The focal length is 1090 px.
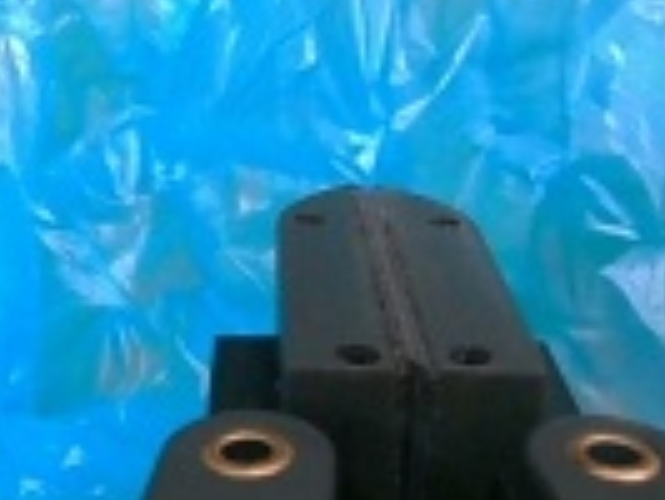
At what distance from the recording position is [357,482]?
0.081 m

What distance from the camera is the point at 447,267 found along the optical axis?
0.097 metres

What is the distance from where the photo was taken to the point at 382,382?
0.264 ft

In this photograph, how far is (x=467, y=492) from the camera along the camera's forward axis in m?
0.081
